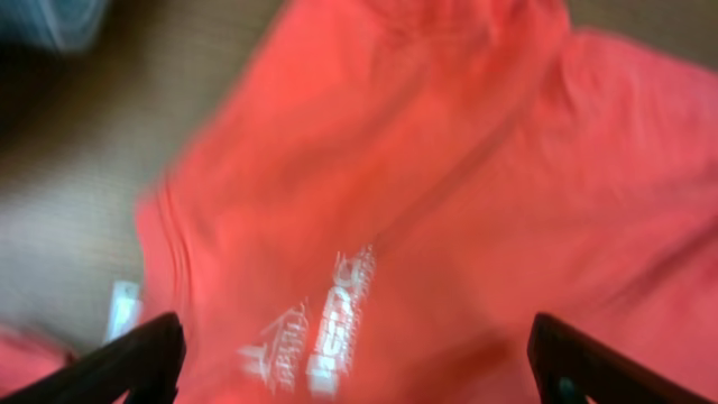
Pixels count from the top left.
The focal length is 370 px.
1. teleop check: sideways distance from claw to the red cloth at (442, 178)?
right: 2.1 inches
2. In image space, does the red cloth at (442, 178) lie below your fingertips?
no
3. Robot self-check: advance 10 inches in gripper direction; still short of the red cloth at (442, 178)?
no
